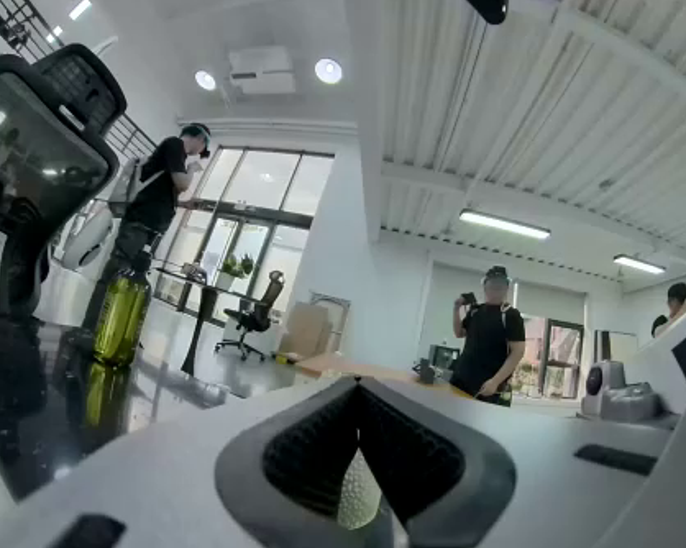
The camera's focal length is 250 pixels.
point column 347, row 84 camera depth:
3993 millimetres.
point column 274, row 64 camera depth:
3874 millimetres.
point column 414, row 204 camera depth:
3571 millimetres.
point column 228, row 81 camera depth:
4416 millimetres.
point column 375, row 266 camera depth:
4389 millimetres.
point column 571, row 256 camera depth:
3395 millimetres.
